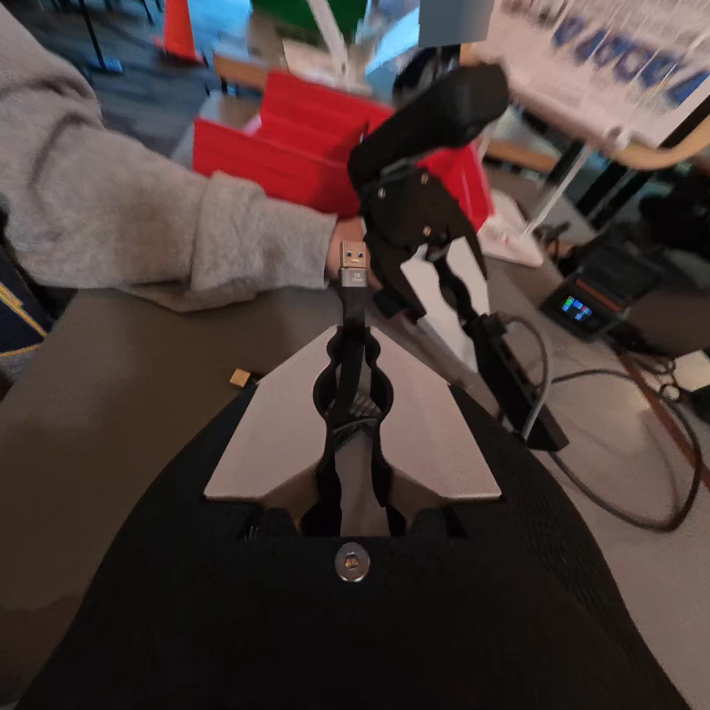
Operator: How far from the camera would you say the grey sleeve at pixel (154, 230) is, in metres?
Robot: 0.236 m.
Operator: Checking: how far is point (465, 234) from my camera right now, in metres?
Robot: 0.236 m.
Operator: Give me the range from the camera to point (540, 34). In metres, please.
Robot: 0.365 m.
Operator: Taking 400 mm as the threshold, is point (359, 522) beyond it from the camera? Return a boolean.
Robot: False
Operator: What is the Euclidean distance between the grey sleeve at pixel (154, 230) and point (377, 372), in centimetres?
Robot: 23.8 cm.
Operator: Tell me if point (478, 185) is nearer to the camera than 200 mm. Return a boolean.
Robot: False
